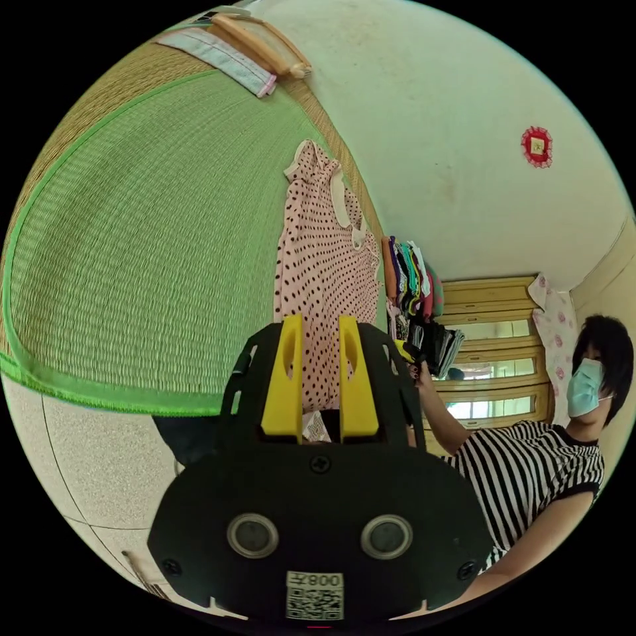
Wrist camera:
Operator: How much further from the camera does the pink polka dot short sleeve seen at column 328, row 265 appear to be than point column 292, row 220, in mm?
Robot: About 160 mm
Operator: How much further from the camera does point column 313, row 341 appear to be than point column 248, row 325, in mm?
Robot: About 141 mm
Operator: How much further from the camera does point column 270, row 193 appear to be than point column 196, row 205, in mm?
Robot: About 144 mm
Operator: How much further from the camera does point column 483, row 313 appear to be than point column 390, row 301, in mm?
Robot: About 509 mm
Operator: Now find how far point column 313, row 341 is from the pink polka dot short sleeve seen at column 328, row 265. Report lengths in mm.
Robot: About 268 mm
